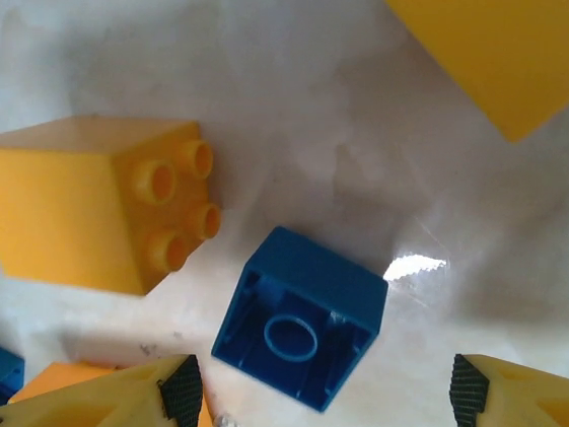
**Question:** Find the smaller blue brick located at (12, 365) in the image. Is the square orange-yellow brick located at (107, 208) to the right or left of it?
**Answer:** right

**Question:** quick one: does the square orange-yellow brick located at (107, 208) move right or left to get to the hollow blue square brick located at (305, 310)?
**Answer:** right

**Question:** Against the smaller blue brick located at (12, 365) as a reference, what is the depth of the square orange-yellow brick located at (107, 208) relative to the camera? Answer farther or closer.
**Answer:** closer

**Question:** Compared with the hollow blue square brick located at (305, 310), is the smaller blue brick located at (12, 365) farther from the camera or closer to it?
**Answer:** farther

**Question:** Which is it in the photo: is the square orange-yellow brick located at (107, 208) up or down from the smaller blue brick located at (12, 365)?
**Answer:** up

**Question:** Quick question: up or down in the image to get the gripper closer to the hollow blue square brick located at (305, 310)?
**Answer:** up

